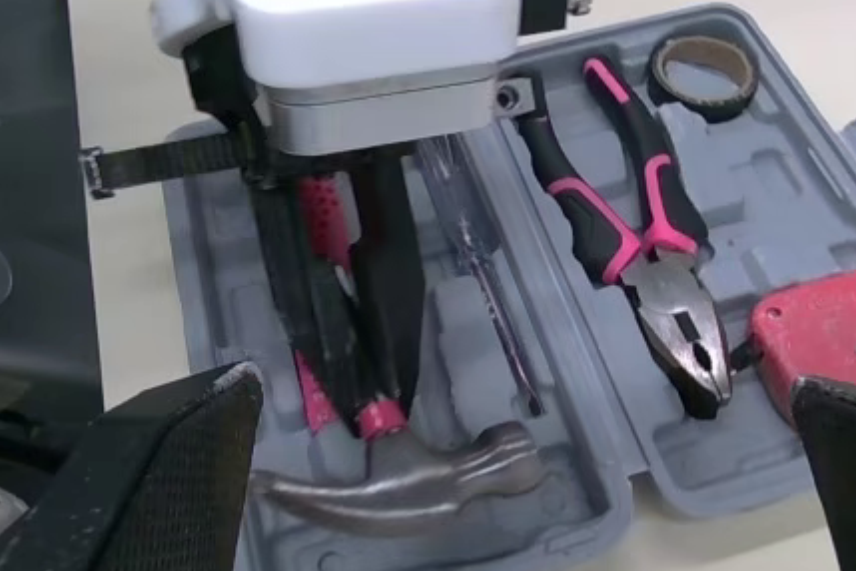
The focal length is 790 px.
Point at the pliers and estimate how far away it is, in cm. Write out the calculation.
Pixel: (655, 264)
Edges: (581, 264), (693, 205)
Size in the image = √((693 - 581)² + (264 - 205)²) = 127 px
Physical size ≈ 4.6 cm
Distance = focal length × physical size / size in the image = 790 × 4.6 / 127 = 28.6 cm
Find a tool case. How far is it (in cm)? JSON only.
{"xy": [797, 198], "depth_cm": 29.4}
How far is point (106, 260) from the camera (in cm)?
30.1
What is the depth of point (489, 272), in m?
0.274
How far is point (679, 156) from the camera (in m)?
0.294
